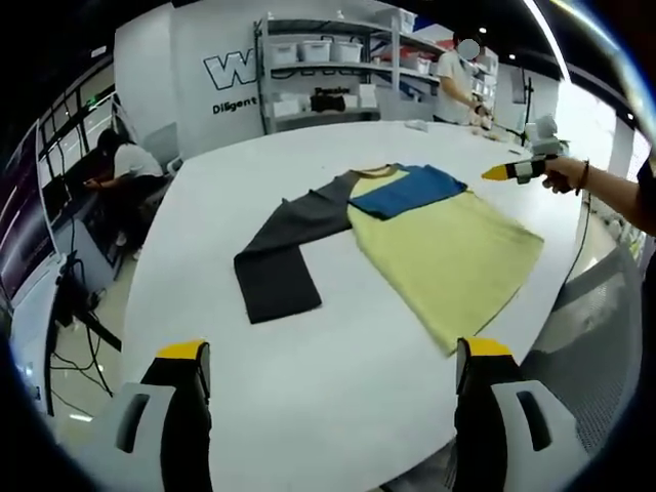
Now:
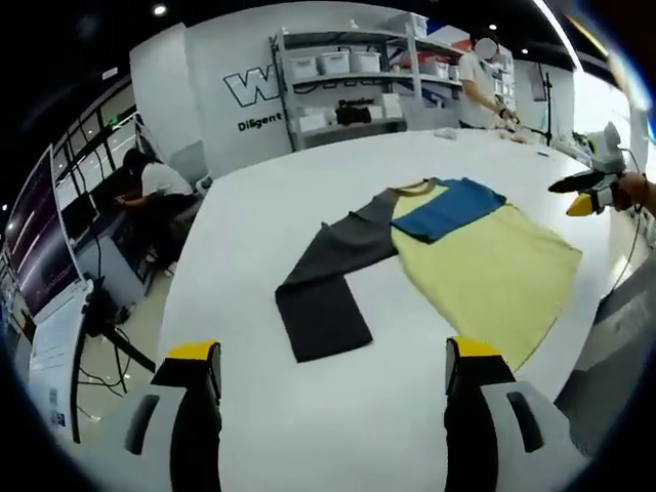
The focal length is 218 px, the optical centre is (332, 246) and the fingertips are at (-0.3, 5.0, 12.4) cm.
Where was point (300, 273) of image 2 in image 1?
[258, 243]
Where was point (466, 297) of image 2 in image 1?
[418, 271]
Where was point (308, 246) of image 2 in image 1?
[268, 219]
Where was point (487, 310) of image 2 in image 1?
[439, 284]
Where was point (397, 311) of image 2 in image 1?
[349, 280]
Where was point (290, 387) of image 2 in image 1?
[244, 348]
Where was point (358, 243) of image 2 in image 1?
[315, 218]
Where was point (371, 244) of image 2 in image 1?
[327, 219]
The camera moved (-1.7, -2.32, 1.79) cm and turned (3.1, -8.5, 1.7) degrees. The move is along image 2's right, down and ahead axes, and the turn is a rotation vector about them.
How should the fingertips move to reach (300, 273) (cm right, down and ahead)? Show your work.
In image 1: (258, 243)
Lens distortion: small
With the camera's turn undone = (258, 243) rotated by (-3.1, 8.5, -1.7) degrees = (293, 256)
Shift in y = 256 − 273 = -17 px
Pixels from centre = 256 − 246 = 10 px
Depth = (focal length × move down − pixels from centre × move ahead) ÷ shift = (218 × (-2.32) − 10 × 1.79) ÷ (-17) = (-505.76 − 17.9) ÷ (-17) = -523.66 ÷ (-17) = 30.8 cm
Right of the camera ≈ -4.7 cm
Down from the camera ≈ 3.9 cm
From the fingertips = (right, down, depth) − fingertips = (-4.7, 3.9, 30.8) − (-0.3, 5.0, 12.4) = (-4.4, -1.1, 18.4) cm
Between the fingers? no
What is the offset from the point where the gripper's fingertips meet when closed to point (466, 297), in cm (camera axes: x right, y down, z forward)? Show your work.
In image 1: (418, 271)
Lens distortion: too large to triangulate
Depth ≈ 23.6 cm
Right of the camera ≈ 17.2 cm
Down from the camera ≈ 6.6 cm
From the fingertips = (right, down, depth) − fingertips = (17.2, 6.6, 23.6) − (-0.3, 5.0, 12.4) = (17.5, 1.6, 11.2) cm
Between the fingers? no
